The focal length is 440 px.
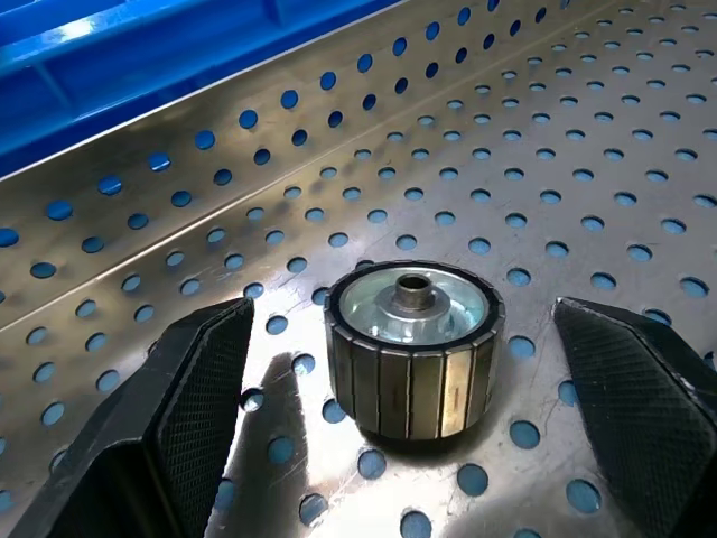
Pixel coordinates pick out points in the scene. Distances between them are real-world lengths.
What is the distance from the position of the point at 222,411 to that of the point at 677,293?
0.111 metres

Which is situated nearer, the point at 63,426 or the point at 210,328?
the point at 210,328

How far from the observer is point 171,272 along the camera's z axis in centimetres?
13.5

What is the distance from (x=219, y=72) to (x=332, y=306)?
3.69 inches

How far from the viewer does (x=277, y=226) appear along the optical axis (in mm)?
142

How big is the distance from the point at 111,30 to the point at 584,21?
0.658 ft

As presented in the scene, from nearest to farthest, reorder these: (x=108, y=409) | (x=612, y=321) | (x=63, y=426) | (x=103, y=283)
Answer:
(x=108, y=409)
(x=612, y=321)
(x=63, y=426)
(x=103, y=283)

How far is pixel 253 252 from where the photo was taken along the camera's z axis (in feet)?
0.446

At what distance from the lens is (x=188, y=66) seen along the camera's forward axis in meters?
0.132

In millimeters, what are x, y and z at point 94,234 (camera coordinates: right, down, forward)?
(-77, -11, 129)

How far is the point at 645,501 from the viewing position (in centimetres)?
6.9

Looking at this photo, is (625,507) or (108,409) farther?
(625,507)

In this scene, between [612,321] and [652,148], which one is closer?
[612,321]

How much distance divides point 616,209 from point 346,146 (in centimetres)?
9.2

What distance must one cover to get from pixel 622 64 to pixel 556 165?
72 mm

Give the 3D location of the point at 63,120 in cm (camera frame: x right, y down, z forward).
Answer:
(-8.2, -4.2, 12.1)

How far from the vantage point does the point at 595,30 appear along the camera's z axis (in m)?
0.195

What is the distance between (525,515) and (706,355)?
0.058m

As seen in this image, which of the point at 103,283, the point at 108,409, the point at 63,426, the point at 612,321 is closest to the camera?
the point at 108,409

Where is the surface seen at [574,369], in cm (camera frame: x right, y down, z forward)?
(4.9, 2.2, 9.5)

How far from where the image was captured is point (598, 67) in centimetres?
17.6

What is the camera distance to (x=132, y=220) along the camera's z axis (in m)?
0.135

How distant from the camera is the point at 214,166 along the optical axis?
0.140m
